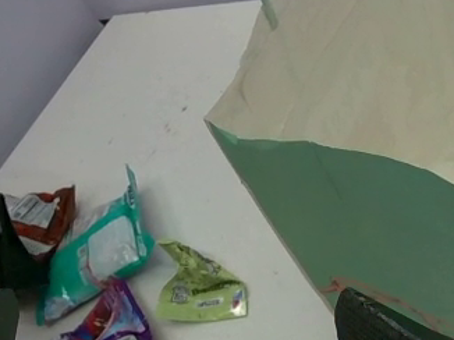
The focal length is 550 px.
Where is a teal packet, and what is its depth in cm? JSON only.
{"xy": [106, 244], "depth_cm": 58.4}
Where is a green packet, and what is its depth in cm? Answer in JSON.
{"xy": [202, 293], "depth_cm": 51.9}
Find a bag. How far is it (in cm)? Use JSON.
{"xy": [410, 128], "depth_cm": 38.5}
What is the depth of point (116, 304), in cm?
52.8
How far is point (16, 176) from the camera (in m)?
0.832
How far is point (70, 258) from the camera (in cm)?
60.4
